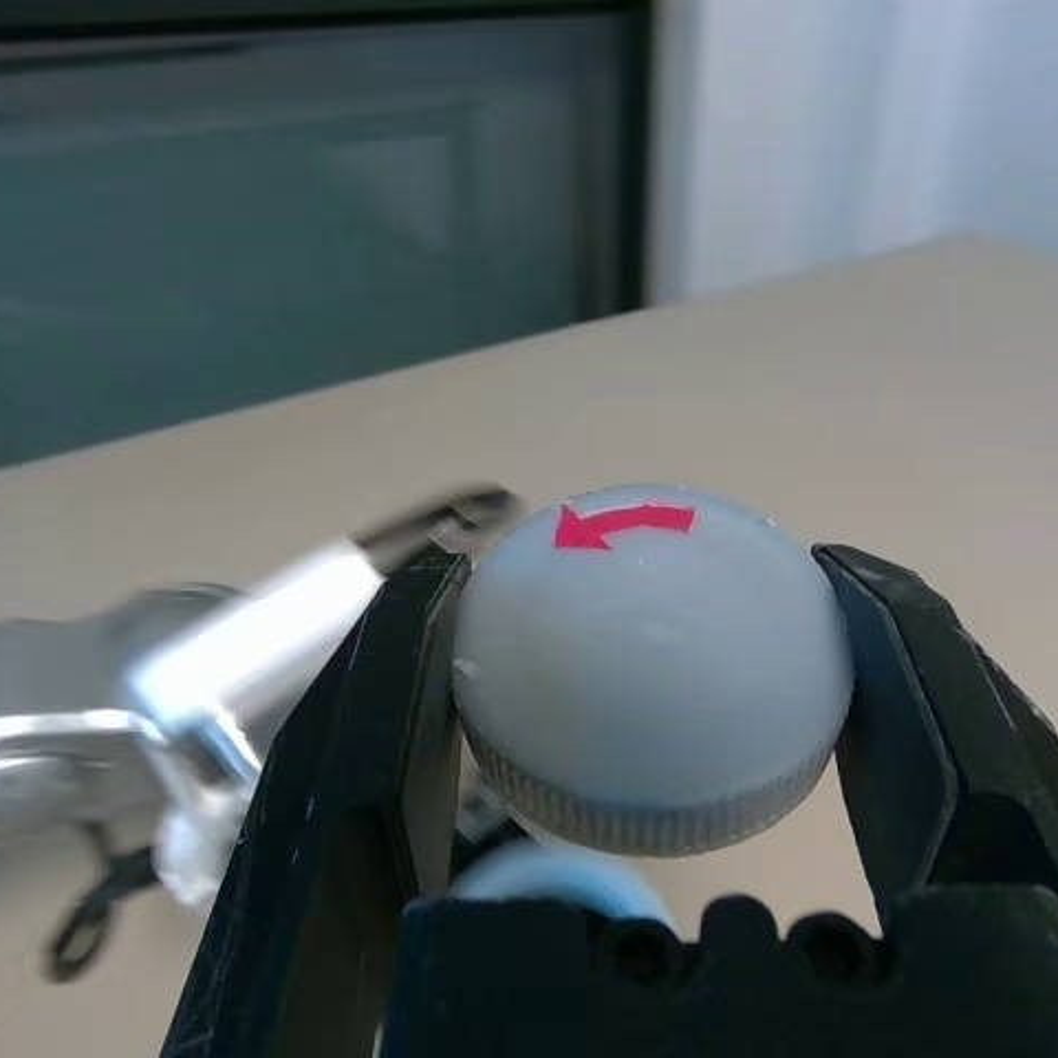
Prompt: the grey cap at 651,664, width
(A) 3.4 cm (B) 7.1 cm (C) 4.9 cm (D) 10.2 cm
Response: (C) 4.9 cm

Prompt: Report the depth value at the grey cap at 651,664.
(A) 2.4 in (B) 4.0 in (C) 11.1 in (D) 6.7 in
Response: (B) 4.0 in

